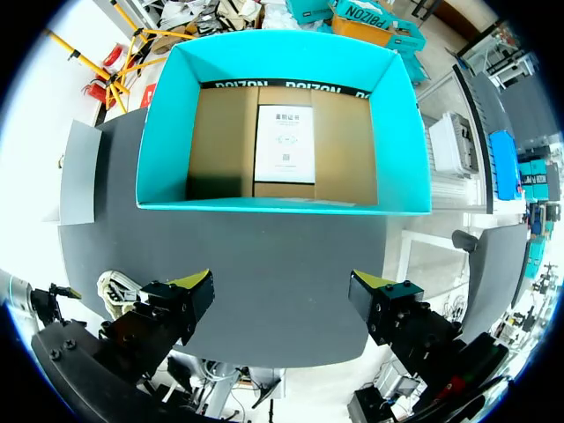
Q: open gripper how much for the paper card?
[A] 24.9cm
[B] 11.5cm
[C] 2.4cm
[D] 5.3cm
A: B
